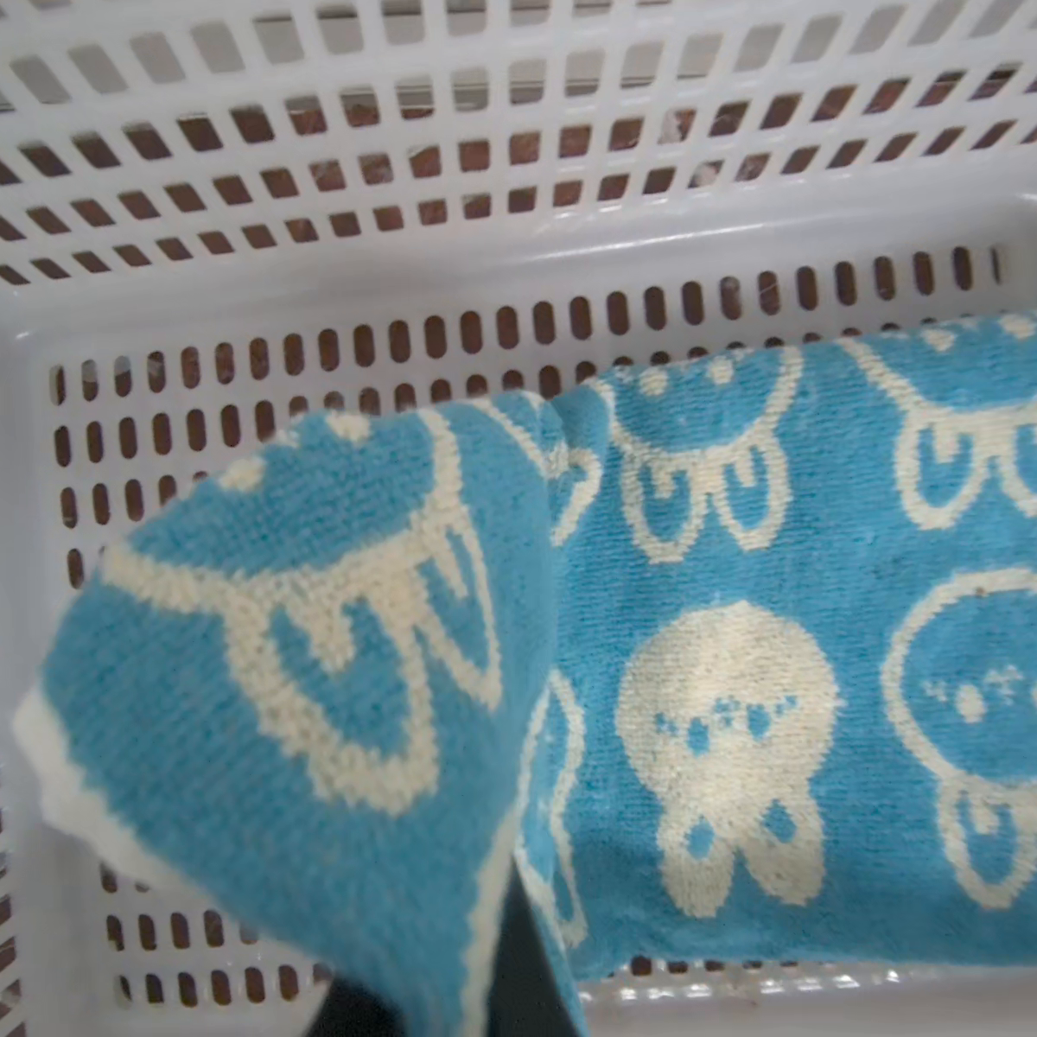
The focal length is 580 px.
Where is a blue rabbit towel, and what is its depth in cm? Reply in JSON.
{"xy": [793, 642], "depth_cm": 12.9}
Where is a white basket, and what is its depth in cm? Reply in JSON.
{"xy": [21, 243], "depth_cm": 13.4}
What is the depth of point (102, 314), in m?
0.153
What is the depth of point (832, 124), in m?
0.125
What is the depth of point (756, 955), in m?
0.134
